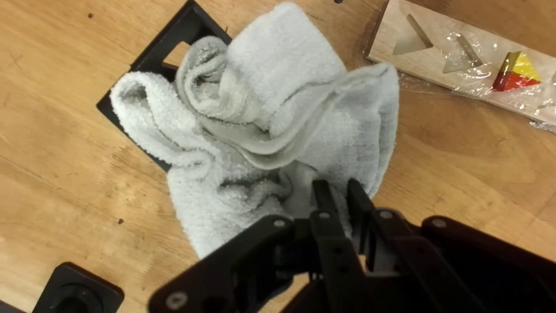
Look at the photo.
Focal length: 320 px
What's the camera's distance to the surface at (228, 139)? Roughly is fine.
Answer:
~0.16 metres
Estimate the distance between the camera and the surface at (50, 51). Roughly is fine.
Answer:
~0.29 metres
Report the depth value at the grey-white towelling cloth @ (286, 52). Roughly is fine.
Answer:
~0.15 metres
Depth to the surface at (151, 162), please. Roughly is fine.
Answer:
~0.32 metres
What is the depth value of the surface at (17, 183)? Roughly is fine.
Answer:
~0.32 metres
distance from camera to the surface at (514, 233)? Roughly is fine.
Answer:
~0.33 metres
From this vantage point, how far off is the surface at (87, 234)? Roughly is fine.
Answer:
~0.33 metres
